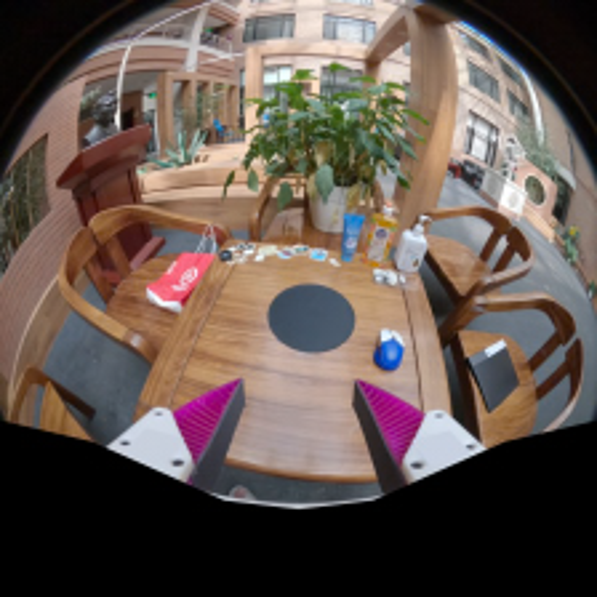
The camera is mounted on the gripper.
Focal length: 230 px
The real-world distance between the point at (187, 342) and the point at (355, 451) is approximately 42.8 centimetres.
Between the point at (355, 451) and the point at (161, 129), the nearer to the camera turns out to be the point at (355, 451).
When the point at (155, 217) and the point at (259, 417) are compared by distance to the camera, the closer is the point at (259, 417).
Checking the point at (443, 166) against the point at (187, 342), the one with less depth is the point at (187, 342).
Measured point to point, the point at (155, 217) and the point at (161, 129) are 495.4 centimetres apart.
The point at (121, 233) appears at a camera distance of 123.3 centimetres.
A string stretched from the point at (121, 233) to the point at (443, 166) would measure 236.9 centimetres.
